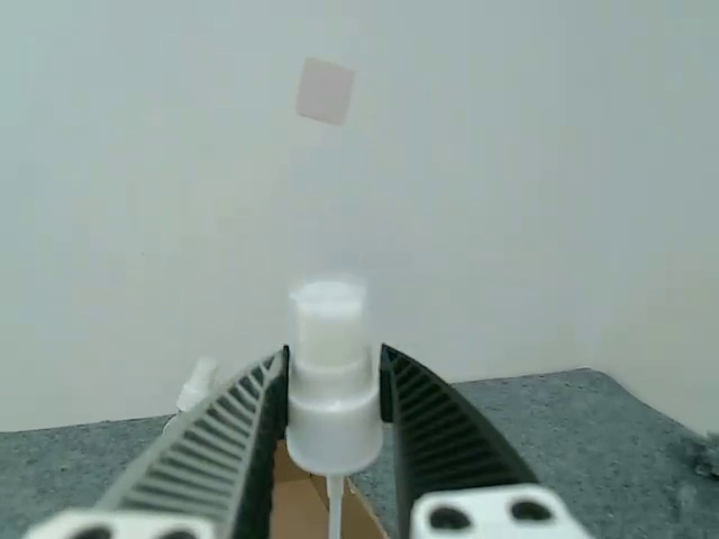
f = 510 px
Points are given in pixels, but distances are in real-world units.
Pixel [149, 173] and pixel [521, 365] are 60 cm apart.
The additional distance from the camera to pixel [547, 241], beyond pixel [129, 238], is 21 cm.
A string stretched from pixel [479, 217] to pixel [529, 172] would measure 9 cm.
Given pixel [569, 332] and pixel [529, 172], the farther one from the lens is pixel [569, 332].
